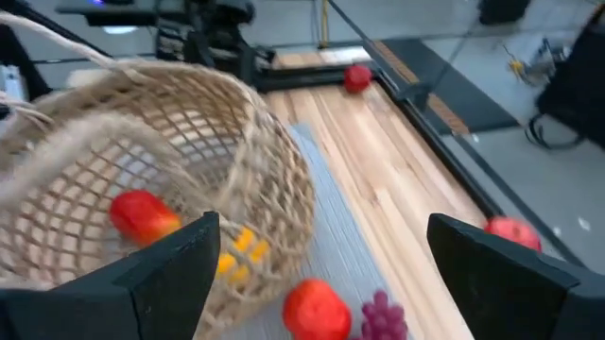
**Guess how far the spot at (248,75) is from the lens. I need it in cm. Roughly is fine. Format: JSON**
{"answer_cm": 46}

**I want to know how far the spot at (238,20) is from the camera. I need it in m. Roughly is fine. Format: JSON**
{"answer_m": 0.46}

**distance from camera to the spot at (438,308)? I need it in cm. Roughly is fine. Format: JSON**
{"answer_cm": 39}

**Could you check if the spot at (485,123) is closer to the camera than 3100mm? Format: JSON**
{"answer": true}

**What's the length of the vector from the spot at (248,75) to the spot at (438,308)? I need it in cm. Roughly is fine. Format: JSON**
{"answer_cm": 42}

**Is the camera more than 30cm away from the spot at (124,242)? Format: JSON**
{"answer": true}

